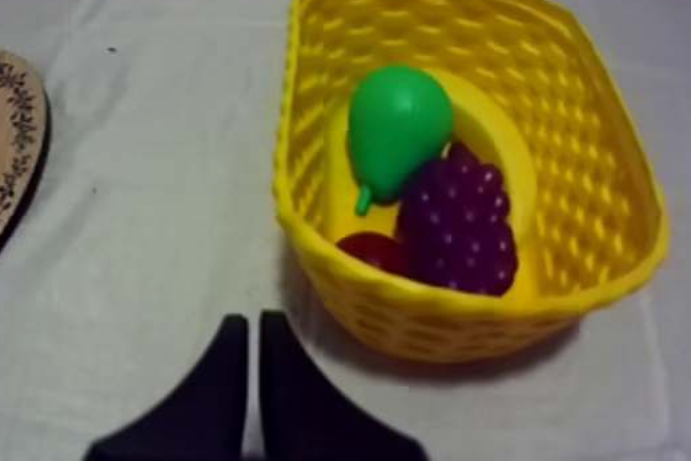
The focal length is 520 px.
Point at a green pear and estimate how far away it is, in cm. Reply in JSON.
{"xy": [400, 127], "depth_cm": 27.8}
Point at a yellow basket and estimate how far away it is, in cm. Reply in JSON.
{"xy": [591, 160], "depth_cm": 24.7}
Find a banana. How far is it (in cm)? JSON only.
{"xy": [497, 135], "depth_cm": 30.4}
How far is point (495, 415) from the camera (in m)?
0.239
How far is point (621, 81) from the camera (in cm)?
37.8
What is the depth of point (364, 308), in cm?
20.4
